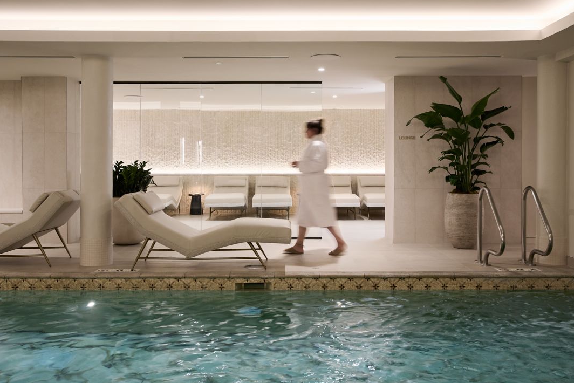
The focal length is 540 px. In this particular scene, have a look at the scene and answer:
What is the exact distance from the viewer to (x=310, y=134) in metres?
7.03

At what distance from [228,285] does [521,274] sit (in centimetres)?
315

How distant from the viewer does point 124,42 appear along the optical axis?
19.4 feet

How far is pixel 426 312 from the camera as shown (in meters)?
4.95

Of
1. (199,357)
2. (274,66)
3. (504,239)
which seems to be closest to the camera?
(199,357)

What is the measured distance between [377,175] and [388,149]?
4.14 m

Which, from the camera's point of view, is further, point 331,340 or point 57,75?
point 57,75

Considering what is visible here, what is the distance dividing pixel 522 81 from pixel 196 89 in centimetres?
508

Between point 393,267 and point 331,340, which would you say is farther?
point 393,267

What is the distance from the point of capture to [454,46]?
20.3ft

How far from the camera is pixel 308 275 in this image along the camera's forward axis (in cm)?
574

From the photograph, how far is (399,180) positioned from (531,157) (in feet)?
6.92

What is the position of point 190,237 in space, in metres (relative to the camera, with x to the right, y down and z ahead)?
(-1.06, 0.50, 5.90)

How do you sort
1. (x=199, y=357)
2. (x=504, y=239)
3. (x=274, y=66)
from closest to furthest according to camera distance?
(x=199, y=357) → (x=504, y=239) → (x=274, y=66)

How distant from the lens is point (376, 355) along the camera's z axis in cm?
394

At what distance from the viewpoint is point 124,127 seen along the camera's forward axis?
8552 mm

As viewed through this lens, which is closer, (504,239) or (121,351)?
(121,351)

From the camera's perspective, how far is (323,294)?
18.4 feet

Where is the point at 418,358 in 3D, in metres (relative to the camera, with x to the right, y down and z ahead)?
(0.95, 1.21, 3.88)

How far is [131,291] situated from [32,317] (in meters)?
1.14

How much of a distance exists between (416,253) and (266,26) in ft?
11.6

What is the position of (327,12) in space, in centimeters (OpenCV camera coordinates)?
(44, -194, 583)

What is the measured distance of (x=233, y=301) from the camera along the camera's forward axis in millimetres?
5377
